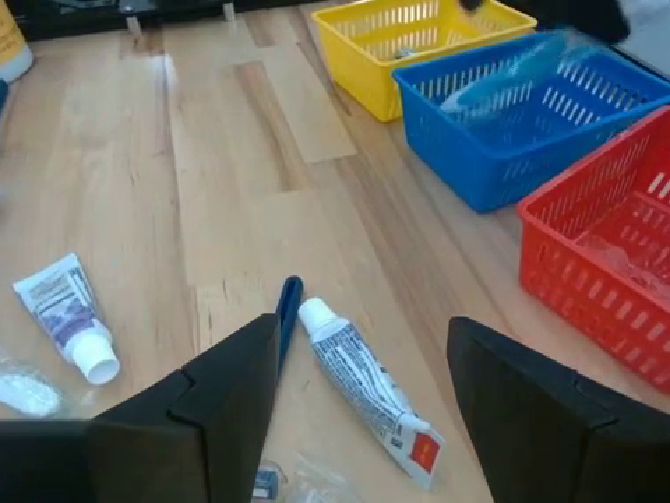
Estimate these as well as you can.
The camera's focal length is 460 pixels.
How much should the claw move across and up or down to aim at the white tube at pixel (412, 442)? Tell me briefly.
Roughly 0.9 in to the right and 3.0 in down.

How far to go forward till I'm level with the white tube at pixel (412, 442)? Tell me briefly.
The white tube at pixel (412, 442): 1.8 in.

aim check on the thin dark-blue stick at pixel (292, 292), tolerance 1 in
No

gripper pushed 2.4 in where it points... still short of the thin dark-blue stick at pixel (292, 292)?
Yes

